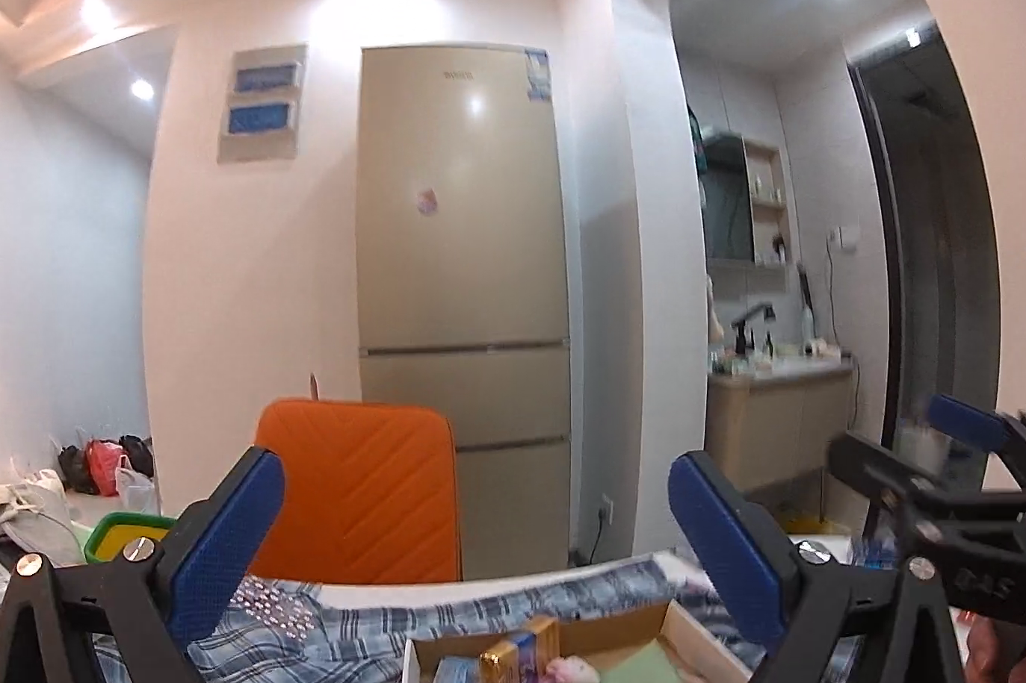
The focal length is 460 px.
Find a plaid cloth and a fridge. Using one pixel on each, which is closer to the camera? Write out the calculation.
Plaid cloth: at (297, 680), depth ~ 26.2 cm
Fridge: at (465, 299), depth ~ 109.6 cm
Compare the depths: 26.2 < 109.6
Closer: plaid cloth
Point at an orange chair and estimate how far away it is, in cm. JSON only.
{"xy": [356, 493], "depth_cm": 64.4}
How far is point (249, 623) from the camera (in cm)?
31.4
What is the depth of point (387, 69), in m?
1.067
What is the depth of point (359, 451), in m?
0.660
